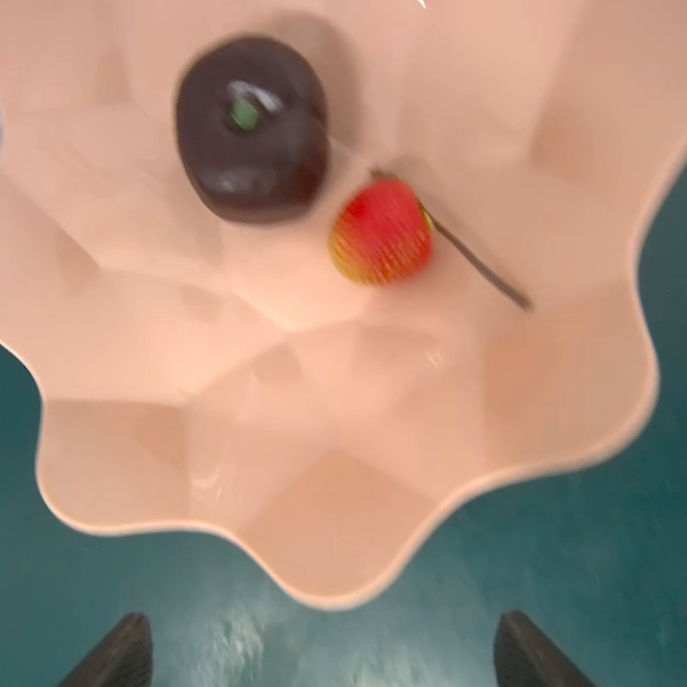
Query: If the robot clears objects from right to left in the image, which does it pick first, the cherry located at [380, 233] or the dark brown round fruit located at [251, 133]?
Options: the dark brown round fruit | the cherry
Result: the cherry
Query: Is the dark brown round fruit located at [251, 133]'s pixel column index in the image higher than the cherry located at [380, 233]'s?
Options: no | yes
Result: no
